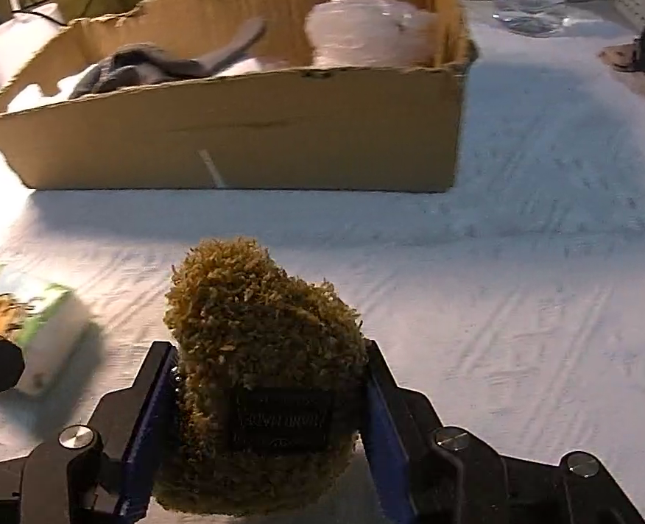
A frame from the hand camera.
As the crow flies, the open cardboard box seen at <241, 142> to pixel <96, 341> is 10.6 cm.
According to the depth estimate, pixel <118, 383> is 15.8 cm from the camera.
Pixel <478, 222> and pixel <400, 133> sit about 5.0 cm from each other.
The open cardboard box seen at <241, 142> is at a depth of 18.8 cm.
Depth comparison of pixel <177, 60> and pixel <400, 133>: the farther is pixel <177, 60>.
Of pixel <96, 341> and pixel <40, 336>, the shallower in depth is pixel <40, 336>.
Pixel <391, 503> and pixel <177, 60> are 21.0 cm apart.
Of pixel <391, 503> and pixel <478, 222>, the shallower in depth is pixel <391, 503>.
